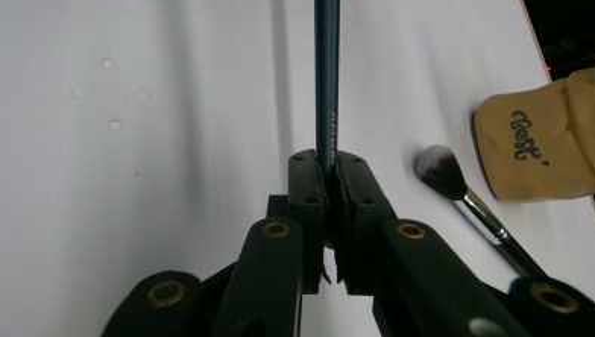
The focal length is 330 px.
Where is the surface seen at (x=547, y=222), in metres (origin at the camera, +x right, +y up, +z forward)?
(0.206, -0.044, 0.271)

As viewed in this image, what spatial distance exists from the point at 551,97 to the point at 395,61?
0.10 m

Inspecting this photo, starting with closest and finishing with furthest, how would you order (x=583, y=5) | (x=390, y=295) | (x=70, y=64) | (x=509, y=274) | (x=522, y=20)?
1. (x=390, y=295)
2. (x=70, y=64)
3. (x=509, y=274)
4. (x=522, y=20)
5. (x=583, y=5)

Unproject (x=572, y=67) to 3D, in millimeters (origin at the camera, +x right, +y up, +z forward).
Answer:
(1348, 495, 1609)

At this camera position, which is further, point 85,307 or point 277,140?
point 277,140

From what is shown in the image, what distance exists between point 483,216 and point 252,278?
0.18 meters

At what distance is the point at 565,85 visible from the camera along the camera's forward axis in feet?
0.65

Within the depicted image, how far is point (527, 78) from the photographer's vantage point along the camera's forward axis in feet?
1.12

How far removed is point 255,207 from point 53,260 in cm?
6.4

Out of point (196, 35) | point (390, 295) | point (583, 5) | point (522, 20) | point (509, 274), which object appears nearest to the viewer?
point (390, 295)

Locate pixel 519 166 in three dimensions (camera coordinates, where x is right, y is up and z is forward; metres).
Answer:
(0.141, 0.001, 0.209)

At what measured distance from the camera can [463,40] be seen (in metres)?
0.28

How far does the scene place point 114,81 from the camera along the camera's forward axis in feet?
0.36

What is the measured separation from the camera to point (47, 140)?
0.10 m

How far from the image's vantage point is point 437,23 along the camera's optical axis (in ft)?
0.85

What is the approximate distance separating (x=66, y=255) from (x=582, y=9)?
1.64 meters

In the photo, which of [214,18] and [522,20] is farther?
[522,20]

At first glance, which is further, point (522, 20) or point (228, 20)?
point (522, 20)

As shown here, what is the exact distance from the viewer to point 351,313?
137 millimetres

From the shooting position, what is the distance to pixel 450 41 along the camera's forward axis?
0.26 m

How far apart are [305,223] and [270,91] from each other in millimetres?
84

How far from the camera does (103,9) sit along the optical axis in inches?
4.52

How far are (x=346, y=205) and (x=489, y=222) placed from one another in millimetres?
159
